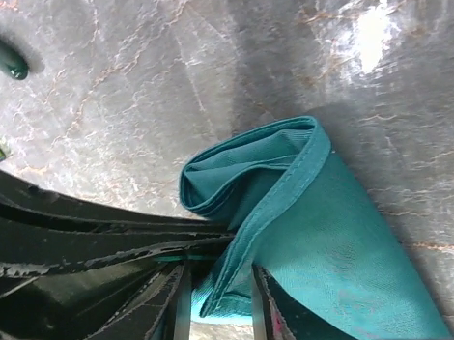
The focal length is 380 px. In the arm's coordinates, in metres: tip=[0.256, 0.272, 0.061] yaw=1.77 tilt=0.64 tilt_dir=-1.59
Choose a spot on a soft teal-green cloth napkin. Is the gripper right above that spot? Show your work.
Soft teal-green cloth napkin: pixel (315, 248)
Where the gripper would land: (224, 269)
Gap right in the picture ≈ 0.025 m
Gap up in the picture ≈ 0.004 m
Picture right, in the arm's axes = (cos(yaw), sin(yaw)) = (cos(1.77), sin(1.77)) = (-0.198, 0.980)
Picture up, in the arm's axes = (-sin(yaw), cos(yaw)) = (-0.980, -0.198)
Move = gap right · picture right + gap up · picture up = 0.025 · (-0.198, 0.980) + 0.004 · (-0.980, -0.198) = (-0.009, 0.024) m
Goal = tip + move = (0.256, 0.272) + (-0.009, 0.024) = (0.247, 0.296) m
Distance to move = √((-0.009)² + 0.024²) = 0.026 m
Lined up (within 0.02 m)? 0.026 ≥ 0.02, so no
